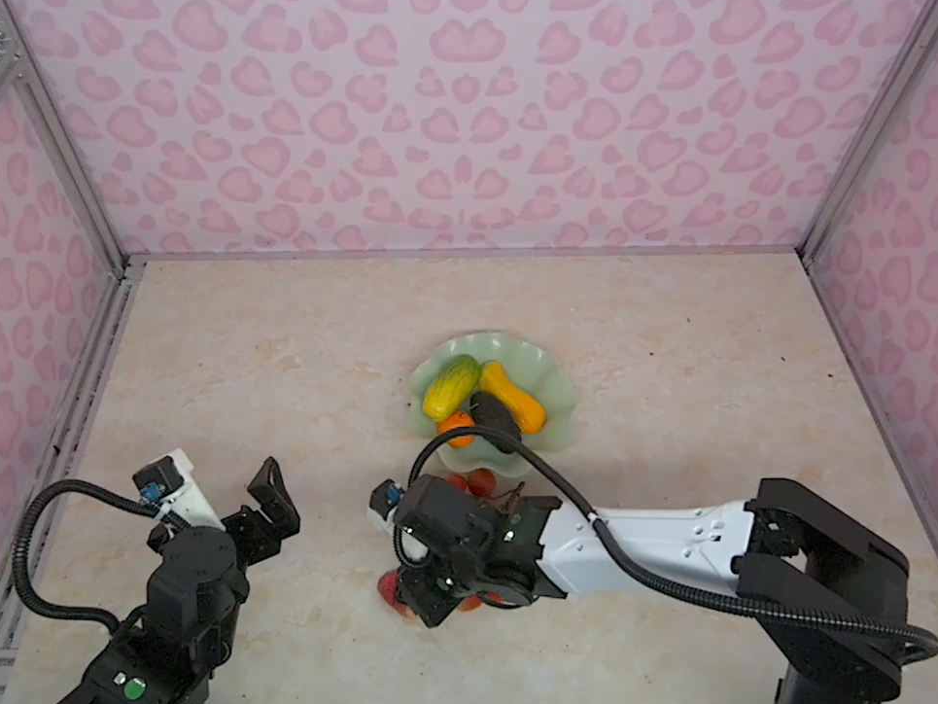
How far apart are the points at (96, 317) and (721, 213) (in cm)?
106.0
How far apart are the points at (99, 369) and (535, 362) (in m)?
0.662
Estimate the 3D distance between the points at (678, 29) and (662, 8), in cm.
4.4
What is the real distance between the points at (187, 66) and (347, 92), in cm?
22.2
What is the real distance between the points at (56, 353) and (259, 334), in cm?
30.5
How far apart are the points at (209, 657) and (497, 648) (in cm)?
35.6
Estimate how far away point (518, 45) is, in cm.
99.0
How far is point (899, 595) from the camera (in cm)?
48.1
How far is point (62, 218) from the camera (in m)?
1.124
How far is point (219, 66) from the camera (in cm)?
100.6
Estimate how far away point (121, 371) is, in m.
1.095
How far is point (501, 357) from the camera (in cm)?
103.9
